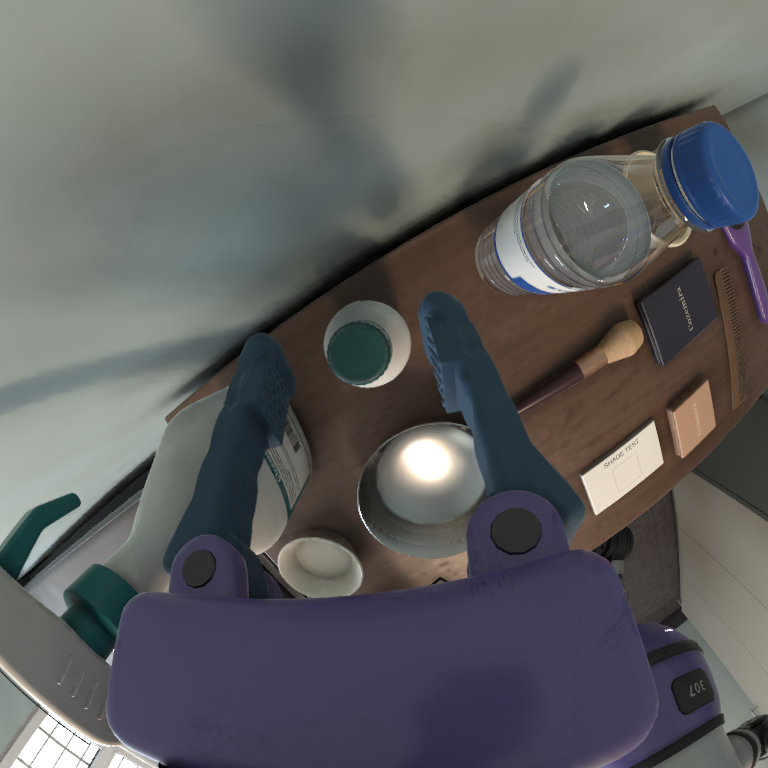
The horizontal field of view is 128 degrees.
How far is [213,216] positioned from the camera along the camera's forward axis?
9.0cm

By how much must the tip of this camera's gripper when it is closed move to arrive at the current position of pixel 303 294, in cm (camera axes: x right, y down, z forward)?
(-5.7, -6.2, 15.1)

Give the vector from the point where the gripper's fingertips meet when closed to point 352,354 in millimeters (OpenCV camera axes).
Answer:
(-1, 3, 5)

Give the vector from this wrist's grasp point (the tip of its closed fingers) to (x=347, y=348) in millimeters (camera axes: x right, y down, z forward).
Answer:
(-3, 1, 5)

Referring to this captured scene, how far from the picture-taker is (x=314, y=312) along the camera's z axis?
10.65 inches

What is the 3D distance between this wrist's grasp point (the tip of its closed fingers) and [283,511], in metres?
0.13

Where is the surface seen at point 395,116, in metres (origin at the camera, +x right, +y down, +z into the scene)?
(0.004, -0.090, 0.091)

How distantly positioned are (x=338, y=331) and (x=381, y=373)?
0.03 m

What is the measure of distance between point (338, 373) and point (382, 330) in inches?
1.05

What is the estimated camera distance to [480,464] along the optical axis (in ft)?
0.27

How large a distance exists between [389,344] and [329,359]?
0.03 m

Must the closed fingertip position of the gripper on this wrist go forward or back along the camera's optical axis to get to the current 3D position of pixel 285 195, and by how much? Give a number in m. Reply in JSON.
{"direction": "back", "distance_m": 0.027}

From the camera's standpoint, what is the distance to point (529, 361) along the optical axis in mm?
273

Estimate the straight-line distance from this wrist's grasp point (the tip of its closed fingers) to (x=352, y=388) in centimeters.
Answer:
14.9

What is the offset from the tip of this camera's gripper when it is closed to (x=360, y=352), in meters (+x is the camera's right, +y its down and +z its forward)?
(0.003, 0.002, 0.005)

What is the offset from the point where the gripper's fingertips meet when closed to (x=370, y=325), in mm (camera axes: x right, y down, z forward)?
(7, -8, 3)

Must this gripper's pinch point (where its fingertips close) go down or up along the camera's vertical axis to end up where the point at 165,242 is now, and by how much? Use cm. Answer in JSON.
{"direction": "up", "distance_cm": 2.8}

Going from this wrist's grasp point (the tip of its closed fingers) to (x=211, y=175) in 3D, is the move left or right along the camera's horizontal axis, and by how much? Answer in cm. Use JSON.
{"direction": "left", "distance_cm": 3.3}

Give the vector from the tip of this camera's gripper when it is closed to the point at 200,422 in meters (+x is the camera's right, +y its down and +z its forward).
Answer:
(-0.089, 0.037, 0.037)

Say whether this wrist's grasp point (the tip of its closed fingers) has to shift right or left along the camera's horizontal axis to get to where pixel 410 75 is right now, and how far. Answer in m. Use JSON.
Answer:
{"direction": "right", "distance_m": 0.020}
